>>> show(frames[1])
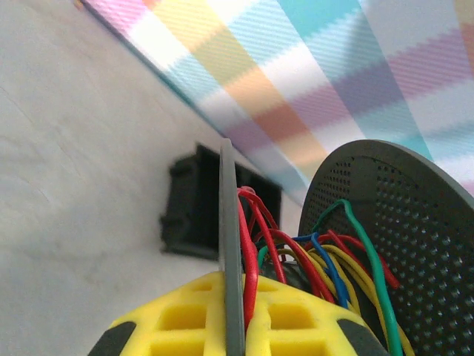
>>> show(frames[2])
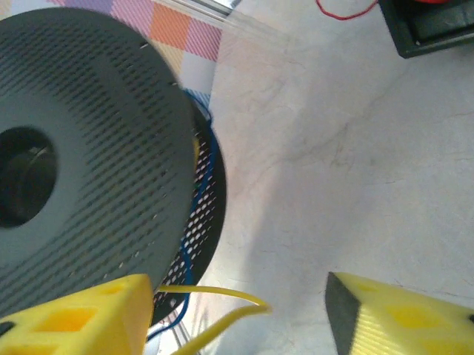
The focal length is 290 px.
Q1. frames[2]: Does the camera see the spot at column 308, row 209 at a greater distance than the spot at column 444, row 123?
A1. Yes

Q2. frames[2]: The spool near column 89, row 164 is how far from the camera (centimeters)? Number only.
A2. 13.5

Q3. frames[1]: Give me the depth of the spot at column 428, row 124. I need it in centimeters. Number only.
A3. 49.9

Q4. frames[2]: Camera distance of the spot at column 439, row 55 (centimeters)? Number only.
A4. 21.9

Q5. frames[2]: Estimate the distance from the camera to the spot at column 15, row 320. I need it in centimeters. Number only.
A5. 6.6

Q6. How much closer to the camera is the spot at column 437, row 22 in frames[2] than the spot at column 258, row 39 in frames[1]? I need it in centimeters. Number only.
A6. 26.9

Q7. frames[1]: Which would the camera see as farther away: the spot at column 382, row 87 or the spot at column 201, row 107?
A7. spot at column 201, row 107

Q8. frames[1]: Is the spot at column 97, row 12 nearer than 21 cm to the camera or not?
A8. No

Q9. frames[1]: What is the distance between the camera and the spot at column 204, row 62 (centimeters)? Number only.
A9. 51.7

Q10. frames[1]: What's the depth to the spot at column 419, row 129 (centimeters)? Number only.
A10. 51.2

